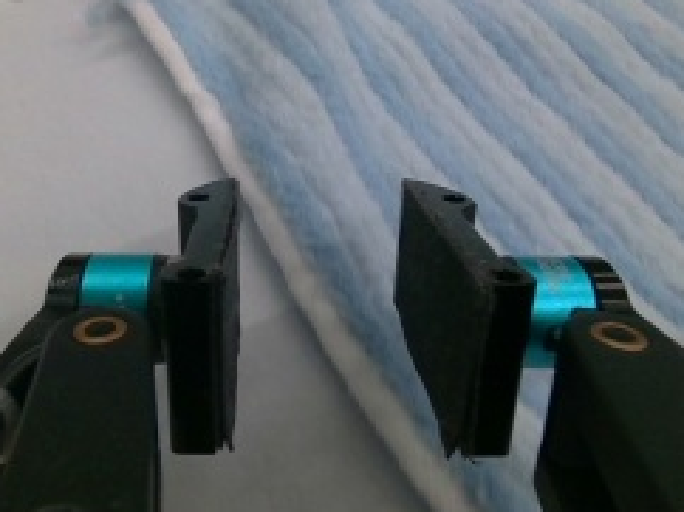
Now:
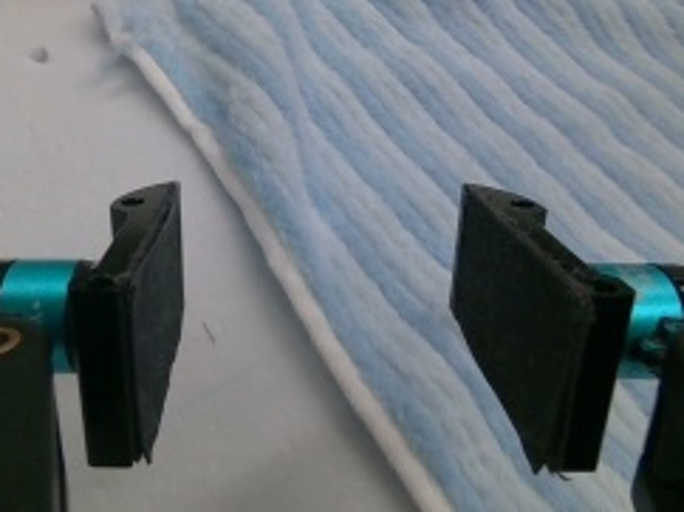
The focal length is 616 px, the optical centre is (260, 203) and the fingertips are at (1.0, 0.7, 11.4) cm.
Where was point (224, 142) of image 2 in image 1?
[235, 121]
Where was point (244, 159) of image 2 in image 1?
[260, 146]
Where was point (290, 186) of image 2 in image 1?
[319, 189]
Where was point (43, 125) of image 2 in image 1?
[9, 80]
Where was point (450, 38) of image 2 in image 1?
out of view
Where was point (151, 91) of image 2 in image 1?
[147, 48]
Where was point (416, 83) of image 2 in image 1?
[502, 35]
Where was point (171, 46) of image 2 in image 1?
out of view
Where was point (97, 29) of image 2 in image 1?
out of view
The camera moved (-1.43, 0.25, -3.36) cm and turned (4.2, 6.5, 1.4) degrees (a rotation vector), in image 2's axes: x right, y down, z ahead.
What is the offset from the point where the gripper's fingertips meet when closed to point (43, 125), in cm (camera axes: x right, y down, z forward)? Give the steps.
In image 1: (9, 80)
Lens distortion: small
Without the rotation = (9, 80) rotated by (-4.2, -6.5, -1.4) degrees = (-76, 128)
Disparity in x = -76 - 43 = -119 px
Pixels from centre = -76 - 260 = -336 px
Depth = (focal length * move right - pixels from centre * move ahead) / disparity = (616 * (-1.43) - (-336) * (-3.36)) / (-119) = (-880.88 - 1128.96) / (-119) = -2009.84 / (-119) = 16.9 cm
Right of the camera = (x - centre x) * depth / focal length = (43 - 260) * 16.9 / 616 = -6.0 cm
Down from the camera = (y - centre y) * depth / focal length = (125 - 203) * 16.9 / 616 = -2.1 cm
Offset = (right, down, depth) - fingertips = (-6.0, -2.1, 16.9) - (1.0, 0.7, 11.4) = (-7.0, -2.8, 5.5) cm
Between the fingers? no
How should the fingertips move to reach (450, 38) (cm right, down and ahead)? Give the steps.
In image 1: out of view, so can't triangulate
Estimated depth ~ 22.9 cm
Right of the camera = (x - centre x) * depth / focal length = (450 - 260) * 22.9 / 616 = 7.1 cm
Down from the camera = (y - centre y) * depth / focal length = (38 - 203) * 22.9 / 616 = -6.1 cm
Offset = (right, down, depth) - fingertips = (7.1, -6.1, 22.9) - (1.0, 0.7, 11.4) = (6.1, -6.8, 11.5) cm
Between the fingers? no
